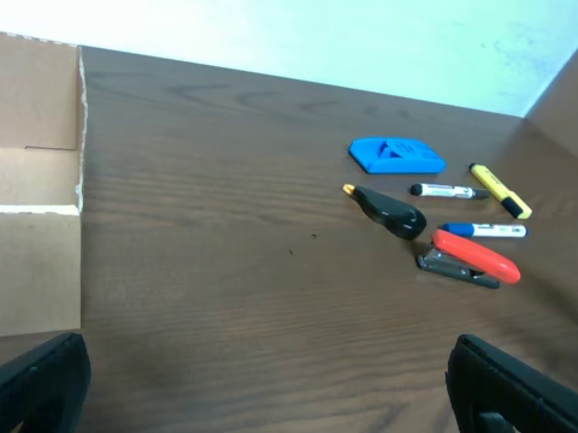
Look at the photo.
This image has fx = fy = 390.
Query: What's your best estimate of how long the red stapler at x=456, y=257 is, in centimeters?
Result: ~9.4 centimetres
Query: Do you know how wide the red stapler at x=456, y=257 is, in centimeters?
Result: ~4.0 centimetres
